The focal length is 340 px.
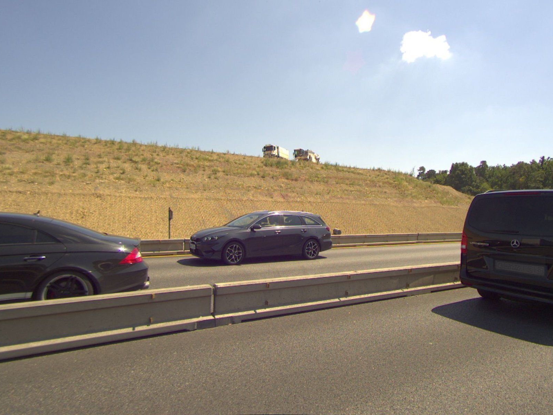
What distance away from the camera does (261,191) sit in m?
46.0

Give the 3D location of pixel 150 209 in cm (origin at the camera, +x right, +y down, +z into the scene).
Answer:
(-1282, 21, 3465)

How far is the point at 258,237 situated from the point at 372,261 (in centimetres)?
344

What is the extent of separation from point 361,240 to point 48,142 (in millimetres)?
45109

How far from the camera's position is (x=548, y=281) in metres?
3.81

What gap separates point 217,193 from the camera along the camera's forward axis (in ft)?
137

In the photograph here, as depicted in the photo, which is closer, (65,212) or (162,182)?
(65,212)

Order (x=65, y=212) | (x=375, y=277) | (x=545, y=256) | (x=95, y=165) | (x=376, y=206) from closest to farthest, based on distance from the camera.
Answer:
(x=545, y=256) < (x=375, y=277) < (x=65, y=212) < (x=95, y=165) < (x=376, y=206)

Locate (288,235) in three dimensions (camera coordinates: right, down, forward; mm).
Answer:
(370, 809, 10148)

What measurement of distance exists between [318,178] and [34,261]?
193 ft

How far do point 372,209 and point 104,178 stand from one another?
1462 inches

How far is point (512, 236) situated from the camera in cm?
419

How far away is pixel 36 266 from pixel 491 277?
18.9ft

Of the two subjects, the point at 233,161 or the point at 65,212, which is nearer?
the point at 65,212

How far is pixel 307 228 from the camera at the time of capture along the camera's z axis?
10647mm

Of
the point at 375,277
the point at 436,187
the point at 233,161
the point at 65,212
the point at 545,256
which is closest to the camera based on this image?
the point at 545,256

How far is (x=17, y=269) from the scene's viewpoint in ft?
13.8

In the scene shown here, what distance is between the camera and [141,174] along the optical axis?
146ft

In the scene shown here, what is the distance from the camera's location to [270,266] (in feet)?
29.3

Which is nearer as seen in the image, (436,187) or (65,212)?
(65,212)

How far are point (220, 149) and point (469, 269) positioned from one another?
191ft

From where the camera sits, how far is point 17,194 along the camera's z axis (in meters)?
30.5

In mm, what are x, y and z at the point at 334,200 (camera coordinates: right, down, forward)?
(8597, -1073, 50443)
